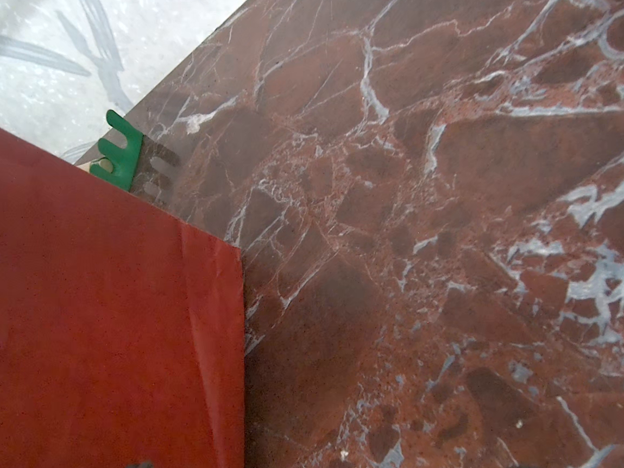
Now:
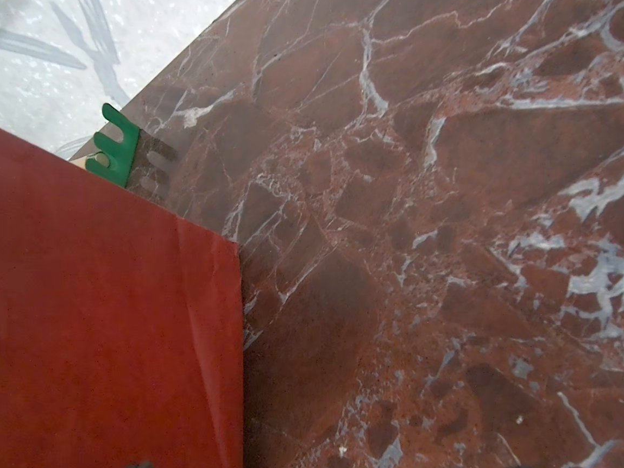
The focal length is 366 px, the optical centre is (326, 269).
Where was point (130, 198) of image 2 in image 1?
[134, 205]
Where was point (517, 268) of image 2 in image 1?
[517, 273]
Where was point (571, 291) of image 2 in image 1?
[570, 296]
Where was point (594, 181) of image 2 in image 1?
[592, 188]
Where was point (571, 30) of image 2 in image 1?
[569, 38]
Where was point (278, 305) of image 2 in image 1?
[280, 310]
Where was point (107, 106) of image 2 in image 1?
[111, 113]
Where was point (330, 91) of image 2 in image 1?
[331, 98]
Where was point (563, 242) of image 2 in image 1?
[562, 248]
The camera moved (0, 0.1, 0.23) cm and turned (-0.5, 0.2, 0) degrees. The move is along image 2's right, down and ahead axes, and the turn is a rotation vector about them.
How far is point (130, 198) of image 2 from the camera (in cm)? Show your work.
In image 1: (134, 205)
Lens distortion: small
Corrected for the turn = (134, 205) rotated by (0.5, -0.2, 0) degrees = (132, 202)
Disparity in y = 202 - 198 = 4 px, too small to triangulate
Depth ≈ 19.2 cm
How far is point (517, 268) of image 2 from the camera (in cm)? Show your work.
In image 1: (517, 273)
Lens distortion: small
Corrected for the turn = (517, 273) rotated by (0.5, -0.2, 0) degrees = (515, 270)
Disparity in x = 515 - 517 = -2 px, too small to triangulate
Depth ≈ 16.8 cm
